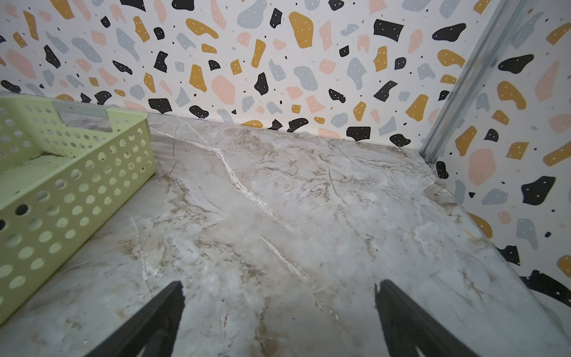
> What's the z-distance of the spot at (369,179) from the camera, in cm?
I'd estimate 35.0cm.
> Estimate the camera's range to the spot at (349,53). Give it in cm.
Looks like 40.2cm.
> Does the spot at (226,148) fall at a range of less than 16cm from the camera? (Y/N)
N
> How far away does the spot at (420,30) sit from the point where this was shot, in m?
Estimated at 0.369m.
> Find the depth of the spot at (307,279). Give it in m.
The depth is 0.208m.
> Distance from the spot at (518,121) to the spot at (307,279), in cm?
approx 40.8cm
